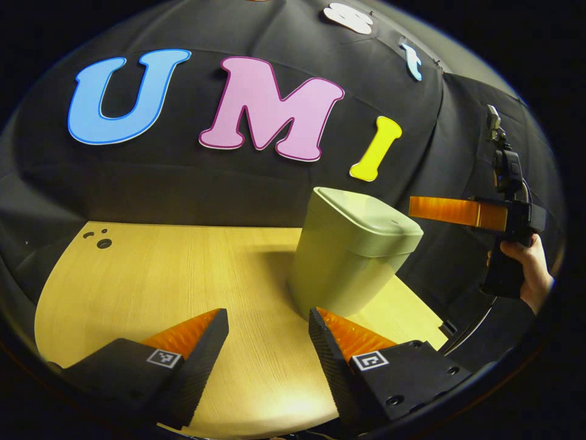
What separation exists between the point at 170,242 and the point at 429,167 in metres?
1.113

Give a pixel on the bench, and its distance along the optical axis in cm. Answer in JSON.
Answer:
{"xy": [170, 275], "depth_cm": 38.0}

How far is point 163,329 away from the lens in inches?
9.86

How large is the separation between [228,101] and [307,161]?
0.925 ft

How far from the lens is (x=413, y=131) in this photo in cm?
62.1

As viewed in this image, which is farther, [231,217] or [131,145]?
[231,217]

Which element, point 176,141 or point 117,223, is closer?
point 176,141

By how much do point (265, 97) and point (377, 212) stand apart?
37.9 centimetres

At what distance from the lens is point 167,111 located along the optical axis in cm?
30.1

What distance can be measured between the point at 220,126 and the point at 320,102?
274 millimetres

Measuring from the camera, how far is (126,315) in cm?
23.2

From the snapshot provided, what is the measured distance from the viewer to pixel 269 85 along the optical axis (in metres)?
0.360

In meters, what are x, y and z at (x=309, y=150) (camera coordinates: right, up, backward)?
(0.051, 0.220, -0.514)

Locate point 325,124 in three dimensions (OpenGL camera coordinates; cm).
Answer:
(9.6, 29.7, -47.7)

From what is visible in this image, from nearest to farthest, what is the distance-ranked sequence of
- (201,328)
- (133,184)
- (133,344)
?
(133,344), (201,328), (133,184)

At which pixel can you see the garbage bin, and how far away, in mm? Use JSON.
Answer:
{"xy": [350, 259], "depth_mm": 283}

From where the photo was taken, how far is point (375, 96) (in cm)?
46.8

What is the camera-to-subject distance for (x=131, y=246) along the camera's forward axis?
1.332 ft

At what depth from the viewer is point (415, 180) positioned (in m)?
0.797
